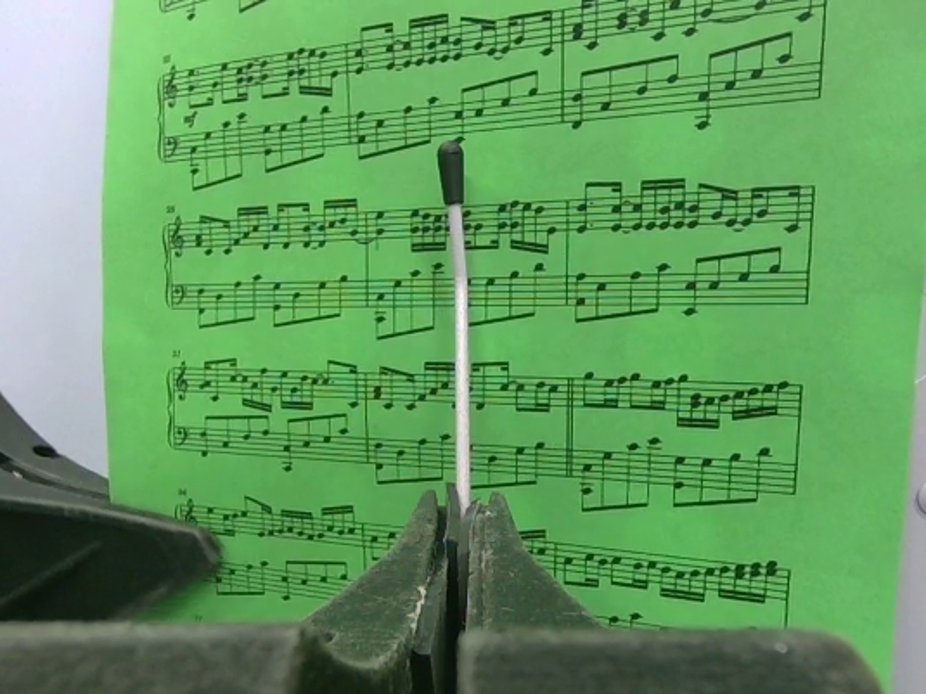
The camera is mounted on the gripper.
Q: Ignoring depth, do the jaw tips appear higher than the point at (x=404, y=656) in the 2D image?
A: yes
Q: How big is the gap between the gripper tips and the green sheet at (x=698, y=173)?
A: 8.4 centimeters
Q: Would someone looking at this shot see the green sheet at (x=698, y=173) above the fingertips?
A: yes
